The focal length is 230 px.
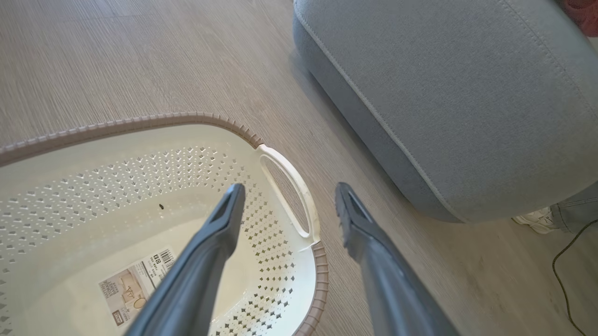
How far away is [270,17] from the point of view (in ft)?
1.997

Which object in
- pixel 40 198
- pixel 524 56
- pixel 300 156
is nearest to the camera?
pixel 40 198

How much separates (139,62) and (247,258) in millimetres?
381

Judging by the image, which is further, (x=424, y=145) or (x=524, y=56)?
(x=424, y=145)

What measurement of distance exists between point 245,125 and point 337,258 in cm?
29.4

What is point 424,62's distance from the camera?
329mm

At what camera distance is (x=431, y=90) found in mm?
338

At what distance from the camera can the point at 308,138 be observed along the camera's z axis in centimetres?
48.6

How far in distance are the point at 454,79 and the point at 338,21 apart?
212 mm

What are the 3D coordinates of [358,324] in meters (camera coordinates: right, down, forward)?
(0.100, 0.266, 0.359)

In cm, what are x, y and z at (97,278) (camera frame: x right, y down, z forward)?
(-22.6, 13.5, 24.9)

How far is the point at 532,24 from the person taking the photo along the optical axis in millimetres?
256

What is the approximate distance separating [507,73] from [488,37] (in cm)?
5.1

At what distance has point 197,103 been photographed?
1.346ft

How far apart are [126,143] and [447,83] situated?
0.402m

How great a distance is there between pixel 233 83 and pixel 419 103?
0.346 meters

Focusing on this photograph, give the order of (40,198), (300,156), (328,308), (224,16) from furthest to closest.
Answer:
(224,16), (300,156), (328,308), (40,198)

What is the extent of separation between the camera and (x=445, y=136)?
0.350 meters

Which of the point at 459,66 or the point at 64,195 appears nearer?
the point at 64,195

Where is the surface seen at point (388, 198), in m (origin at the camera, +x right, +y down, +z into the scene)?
(0.209, 0.086, 0.512)

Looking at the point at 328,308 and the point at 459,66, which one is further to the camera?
the point at 328,308

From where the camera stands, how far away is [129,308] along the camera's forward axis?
25.0cm

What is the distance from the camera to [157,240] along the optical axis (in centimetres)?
28.8
